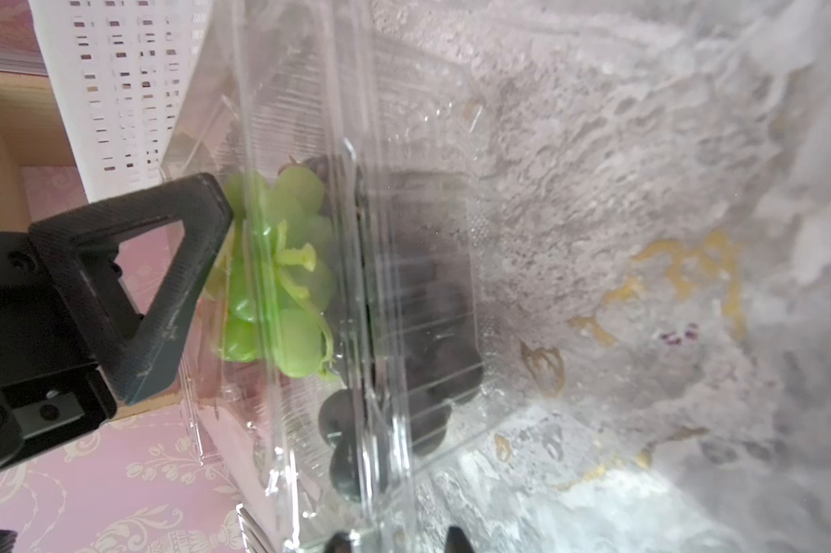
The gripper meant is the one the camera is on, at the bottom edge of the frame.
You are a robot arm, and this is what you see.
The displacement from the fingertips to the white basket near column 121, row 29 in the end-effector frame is 13.8 centimeters to the left, 12.2 centimeters up and 17.7 centimeters forward.
